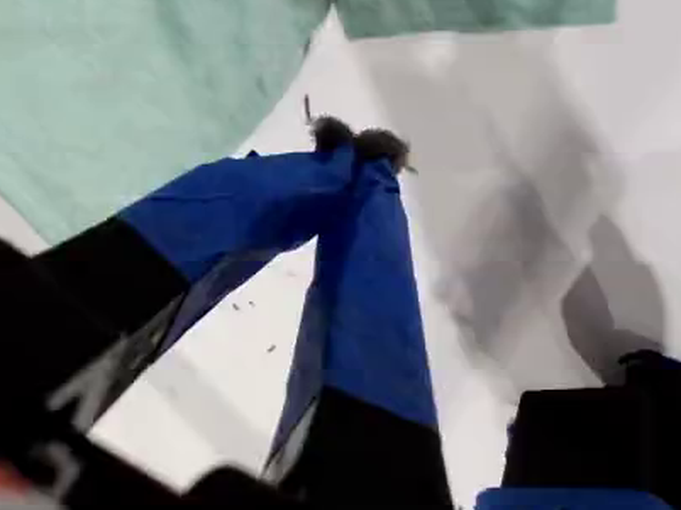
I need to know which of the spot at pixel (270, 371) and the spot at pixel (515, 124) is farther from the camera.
The spot at pixel (270, 371).
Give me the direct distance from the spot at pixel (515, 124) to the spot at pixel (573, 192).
0.030 m.
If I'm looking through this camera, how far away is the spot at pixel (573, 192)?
0.282 m.
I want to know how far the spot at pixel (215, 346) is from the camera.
0.381 m.
